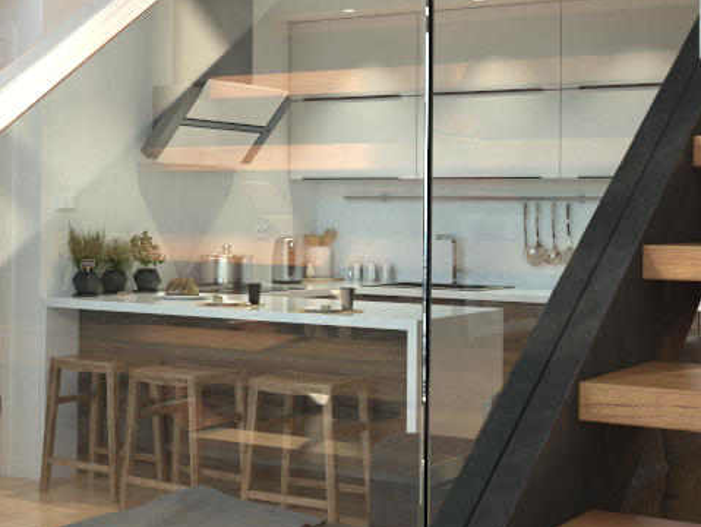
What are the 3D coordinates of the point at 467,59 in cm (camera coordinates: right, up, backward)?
(14, 24, -150)

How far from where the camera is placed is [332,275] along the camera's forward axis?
126 centimetres

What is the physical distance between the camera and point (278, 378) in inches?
46.6

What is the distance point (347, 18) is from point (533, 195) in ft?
1.63

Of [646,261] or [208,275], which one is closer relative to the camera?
[208,275]

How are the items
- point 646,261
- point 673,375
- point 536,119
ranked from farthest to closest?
1. point 646,261
2. point 673,375
3. point 536,119

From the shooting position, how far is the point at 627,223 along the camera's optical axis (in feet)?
6.40

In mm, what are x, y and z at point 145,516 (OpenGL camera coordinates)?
(-161, -198, -1029)

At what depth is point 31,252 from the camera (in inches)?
35.8

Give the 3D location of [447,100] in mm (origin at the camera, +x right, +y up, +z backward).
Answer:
(109, 184, -1460)

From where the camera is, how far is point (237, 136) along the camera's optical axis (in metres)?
1.12

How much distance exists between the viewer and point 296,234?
1202 mm

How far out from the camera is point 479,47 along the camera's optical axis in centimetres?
153

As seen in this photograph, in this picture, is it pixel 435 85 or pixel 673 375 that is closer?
pixel 435 85

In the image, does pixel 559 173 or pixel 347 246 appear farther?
pixel 559 173

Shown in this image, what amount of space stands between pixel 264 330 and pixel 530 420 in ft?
1.94

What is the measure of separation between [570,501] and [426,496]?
32 cm

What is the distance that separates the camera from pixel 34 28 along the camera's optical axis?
6.00 metres

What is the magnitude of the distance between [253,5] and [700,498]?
1.90 meters

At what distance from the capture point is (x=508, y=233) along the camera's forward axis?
5.29ft

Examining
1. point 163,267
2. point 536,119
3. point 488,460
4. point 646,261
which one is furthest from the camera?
point 646,261

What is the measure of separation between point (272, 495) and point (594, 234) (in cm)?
85

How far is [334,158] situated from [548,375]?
1.93 ft
